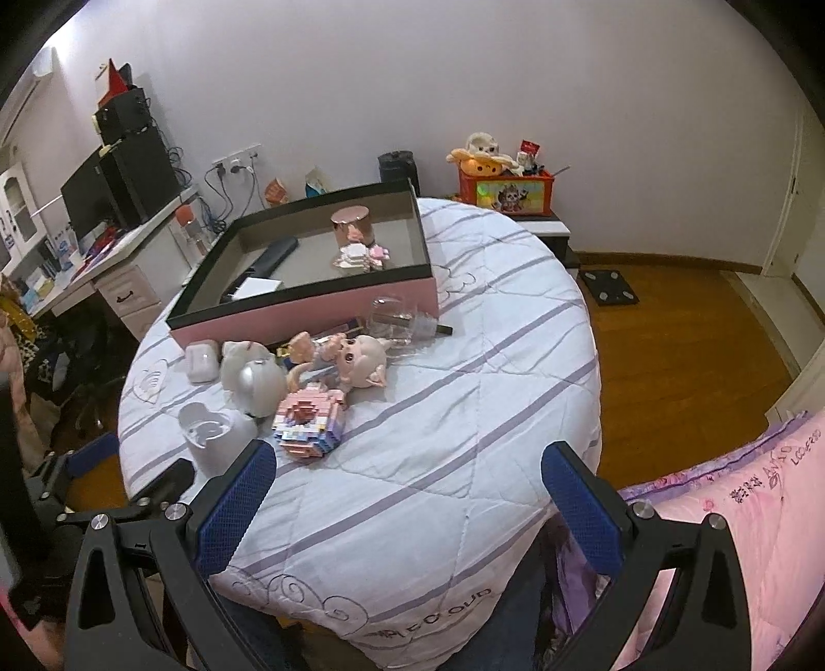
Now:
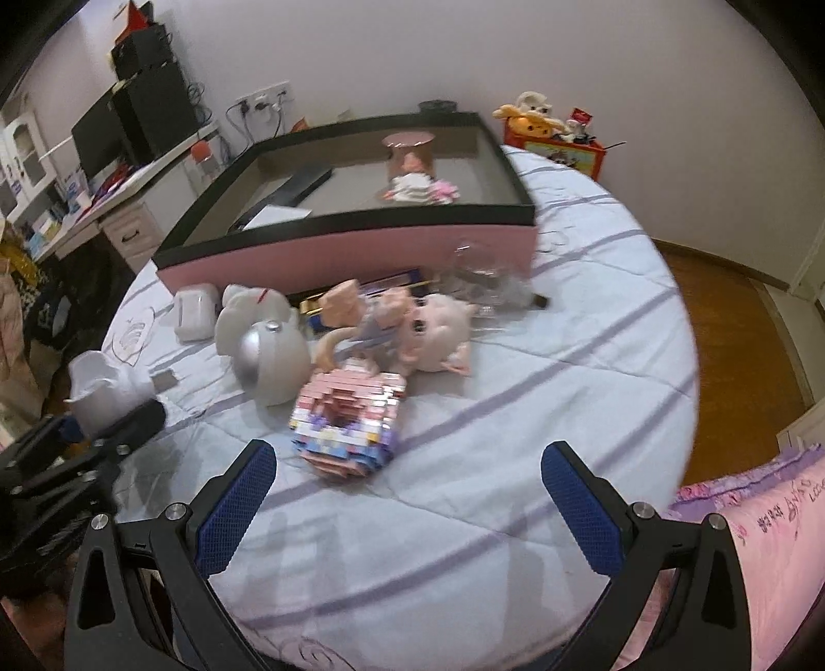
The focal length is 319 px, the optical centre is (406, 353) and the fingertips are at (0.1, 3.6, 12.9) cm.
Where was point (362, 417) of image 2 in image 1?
[316, 416]
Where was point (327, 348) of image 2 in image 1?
[294, 377]
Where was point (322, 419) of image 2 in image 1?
[292, 421]
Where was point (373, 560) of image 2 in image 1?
[326, 510]
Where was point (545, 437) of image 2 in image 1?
[443, 423]
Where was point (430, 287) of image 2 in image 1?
[363, 330]
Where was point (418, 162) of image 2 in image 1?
[359, 232]
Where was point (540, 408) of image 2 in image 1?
[440, 404]
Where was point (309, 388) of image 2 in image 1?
[284, 402]
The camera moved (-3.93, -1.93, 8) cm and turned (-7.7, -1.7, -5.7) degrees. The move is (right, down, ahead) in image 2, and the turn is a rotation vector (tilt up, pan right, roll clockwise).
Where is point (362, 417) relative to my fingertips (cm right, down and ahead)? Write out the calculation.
Match in image 1: (316, 416)
Lens distortion: small
With the camera's turn undone = (316, 416) rotated by (7.7, 1.7, 5.7) degrees = (324, 364)
Shift in y = 364 - 417 = -53 px
Pixels from centre = 364 - 353 = 11 px
Depth = (focal length * move down - pixels from centre * move ahead) / shift = (319 * (-1.93) - 11 * 8) / (-53) = (-615.67 - 88) / (-53) = -703.67 / (-53) = 13.3 cm
Right of the camera = (x - centre x) * depth / focal length = (362 - 406) * 13.3 / 319 = -1.8 cm
Down from the camera = (y - centre y) * depth / focal length = (417 - 353) * 13.3 / 319 = 2.7 cm
Offset = (right, down, depth) - fingertips = (-1.8, 2.7, 13.3) - (0.1, 3.6, 12.9) = (-1.9, -0.9, 0.4) cm
Between the fingers? maybe
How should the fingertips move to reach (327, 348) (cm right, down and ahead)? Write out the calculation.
Match in image 1: (294, 377)
Lens distortion: small
With the camera's turn undone = (294, 377) rotated by (7.7, 1.7, 5.7) degrees = (305, 323)
Shift in y = 323 - 348 = -25 px
Pixels from centre = 323 - 353 = -30 px
Depth = (focal length * move down - pixels from centre * move ahead) / shift = (319 * (-1.93) - (-30) * 8) / (-25) = (-615.67 - (-240)) / (-25) = -375.67 / (-25) = 15.0 cm
Right of the camera = (x - centre x) * depth / focal length = (327 - 406) * 15.0 / 319 = -3.7 cm
Down from the camera = (y - centre y) * depth / focal length = (348 - 353) * 15.0 / 319 = -0.2 cm
Offset = (right, down, depth) - fingertips = (-3.7, -0.2, 15.0) - (0.1, 3.6, 12.9) = (-3.8, -3.8, 2.1) cm
Between the fingers? no
